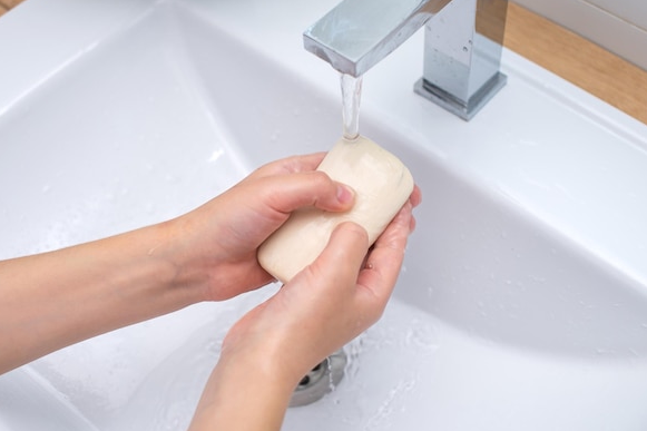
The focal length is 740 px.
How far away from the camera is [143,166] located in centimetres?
72

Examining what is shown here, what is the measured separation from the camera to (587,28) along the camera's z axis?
63cm

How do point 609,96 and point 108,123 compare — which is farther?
point 108,123

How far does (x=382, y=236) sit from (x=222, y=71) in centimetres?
28

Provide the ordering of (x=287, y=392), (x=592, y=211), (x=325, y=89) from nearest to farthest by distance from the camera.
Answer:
(x=287, y=392), (x=592, y=211), (x=325, y=89)

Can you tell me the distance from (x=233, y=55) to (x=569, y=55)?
30cm

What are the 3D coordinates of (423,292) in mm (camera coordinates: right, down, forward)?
(88, 68, 653)

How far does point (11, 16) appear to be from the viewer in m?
0.72

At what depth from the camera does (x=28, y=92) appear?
66 cm

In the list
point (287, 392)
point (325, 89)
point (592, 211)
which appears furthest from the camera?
point (325, 89)

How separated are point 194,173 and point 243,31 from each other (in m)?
0.15

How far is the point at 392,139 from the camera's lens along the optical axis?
23.6 inches

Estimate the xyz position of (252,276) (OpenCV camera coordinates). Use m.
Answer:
(-0.06, 0.05, 0.59)

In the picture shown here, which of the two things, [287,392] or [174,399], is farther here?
[174,399]

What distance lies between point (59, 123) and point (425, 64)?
33 cm

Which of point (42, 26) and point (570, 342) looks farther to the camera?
point (42, 26)

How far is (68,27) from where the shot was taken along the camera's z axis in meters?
0.71

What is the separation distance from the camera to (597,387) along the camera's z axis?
21.1 inches

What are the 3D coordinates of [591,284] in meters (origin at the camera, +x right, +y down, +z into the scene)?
(0.19, 0.05, 0.52)

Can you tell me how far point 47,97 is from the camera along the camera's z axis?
0.67 metres

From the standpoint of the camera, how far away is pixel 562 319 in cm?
56

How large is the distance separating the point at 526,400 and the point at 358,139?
24 centimetres

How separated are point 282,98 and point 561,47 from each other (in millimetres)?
246
